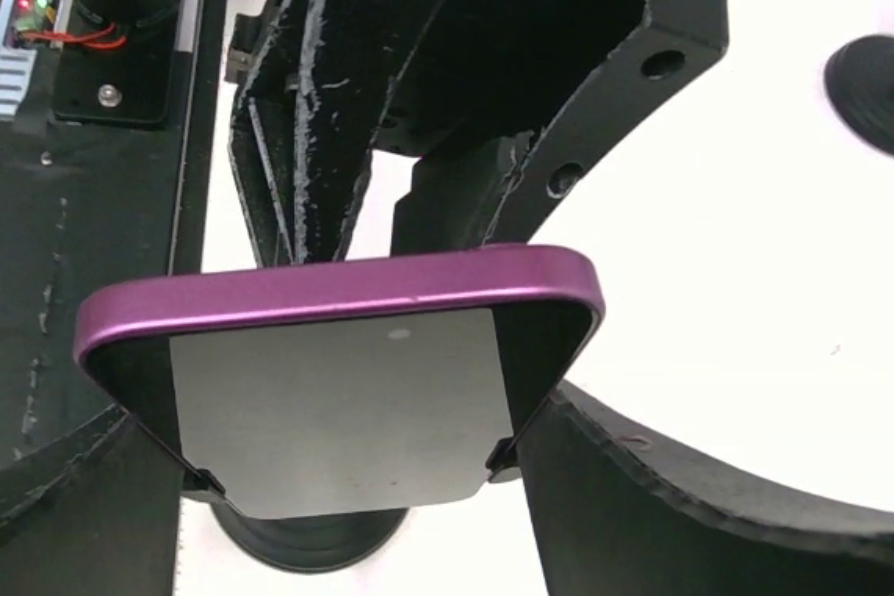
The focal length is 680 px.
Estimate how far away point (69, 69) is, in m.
0.422
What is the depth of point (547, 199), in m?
0.159
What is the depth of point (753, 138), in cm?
49.1
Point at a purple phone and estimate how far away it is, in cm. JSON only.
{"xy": [338, 380], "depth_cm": 10.1}
